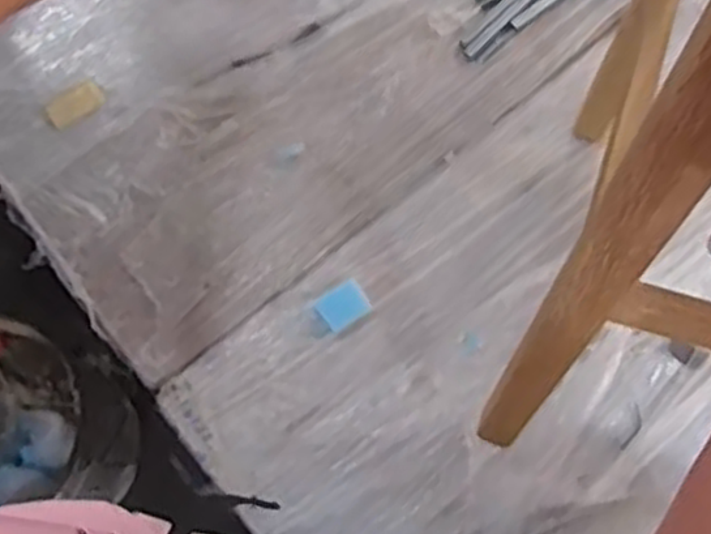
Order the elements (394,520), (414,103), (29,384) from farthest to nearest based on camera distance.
(29,384)
(414,103)
(394,520)

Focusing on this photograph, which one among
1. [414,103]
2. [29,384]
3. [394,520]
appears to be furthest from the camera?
[29,384]

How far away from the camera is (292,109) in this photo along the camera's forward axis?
94.0cm

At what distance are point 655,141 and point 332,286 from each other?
1.667 feet

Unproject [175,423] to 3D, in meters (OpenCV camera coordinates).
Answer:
(-0.170, 0.147, 0.874)

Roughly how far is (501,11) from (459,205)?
22.8 cm

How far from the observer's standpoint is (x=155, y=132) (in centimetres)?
93.8

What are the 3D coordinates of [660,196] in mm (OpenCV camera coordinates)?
(153, -35, 447)

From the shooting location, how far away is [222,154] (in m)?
0.928

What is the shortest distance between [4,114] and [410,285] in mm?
471

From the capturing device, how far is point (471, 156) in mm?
933

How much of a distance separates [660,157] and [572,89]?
54.7cm

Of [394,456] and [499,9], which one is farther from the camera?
[499,9]

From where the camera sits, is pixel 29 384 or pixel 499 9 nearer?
pixel 499 9

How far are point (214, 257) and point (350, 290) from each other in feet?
0.456

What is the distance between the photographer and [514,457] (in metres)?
0.855

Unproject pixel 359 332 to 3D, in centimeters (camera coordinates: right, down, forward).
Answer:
(0.4, 6.3, 88.1)

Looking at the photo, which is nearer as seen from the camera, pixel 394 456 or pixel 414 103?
pixel 394 456

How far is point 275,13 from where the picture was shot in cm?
97.1

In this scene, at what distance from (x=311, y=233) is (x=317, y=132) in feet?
0.353

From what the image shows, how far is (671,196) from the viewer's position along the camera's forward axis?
444mm

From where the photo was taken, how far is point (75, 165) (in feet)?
3.094

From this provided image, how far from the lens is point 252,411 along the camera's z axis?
0.872 metres
